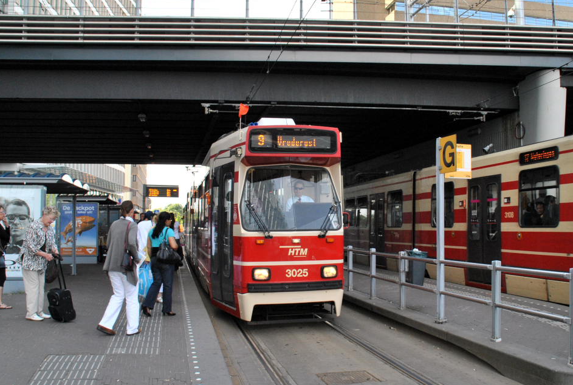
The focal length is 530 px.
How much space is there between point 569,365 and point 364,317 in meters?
4.93

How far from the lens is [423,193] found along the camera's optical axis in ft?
48.6

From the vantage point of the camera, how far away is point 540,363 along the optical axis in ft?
17.8

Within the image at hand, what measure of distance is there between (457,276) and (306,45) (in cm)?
765

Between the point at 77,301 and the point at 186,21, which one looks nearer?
the point at 77,301

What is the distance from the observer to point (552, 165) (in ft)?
31.6

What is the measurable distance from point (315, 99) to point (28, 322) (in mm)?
10918

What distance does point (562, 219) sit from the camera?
932 centimetres

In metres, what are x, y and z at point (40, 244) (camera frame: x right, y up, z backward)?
(-3.85, -0.82, -8.66)

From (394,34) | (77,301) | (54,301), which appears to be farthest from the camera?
(394,34)

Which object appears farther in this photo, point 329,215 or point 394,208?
point 394,208

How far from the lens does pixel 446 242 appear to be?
530 inches

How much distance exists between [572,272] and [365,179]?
15.4 metres

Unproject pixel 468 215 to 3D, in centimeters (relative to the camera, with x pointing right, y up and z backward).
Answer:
(437, -54, -1250)

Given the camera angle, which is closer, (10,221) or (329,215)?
(329,215)

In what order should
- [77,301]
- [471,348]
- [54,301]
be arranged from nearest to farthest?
[471,348] < [54,301] < [77,301]

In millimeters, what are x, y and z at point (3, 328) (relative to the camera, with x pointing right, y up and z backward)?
(-4079, -1962, -8013)

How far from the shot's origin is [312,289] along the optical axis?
838 cm

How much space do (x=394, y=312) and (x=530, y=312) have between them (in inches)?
128

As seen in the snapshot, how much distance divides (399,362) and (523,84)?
1306cm

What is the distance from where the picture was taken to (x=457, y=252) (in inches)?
509

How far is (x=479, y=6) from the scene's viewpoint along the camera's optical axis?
93.5 ft

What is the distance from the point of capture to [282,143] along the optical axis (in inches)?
335
